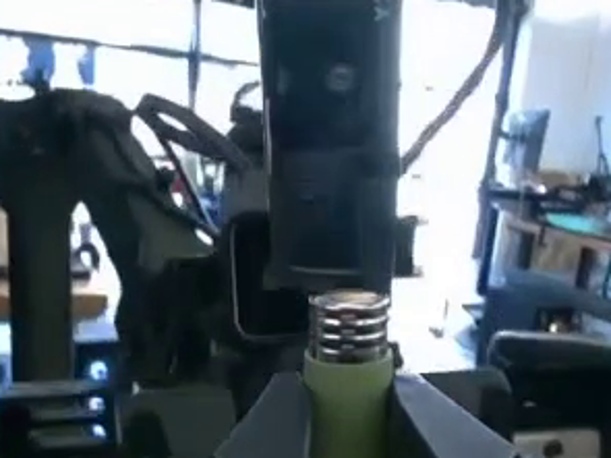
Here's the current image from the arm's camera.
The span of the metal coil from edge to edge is 1 cm.
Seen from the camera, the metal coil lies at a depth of 10 cm.
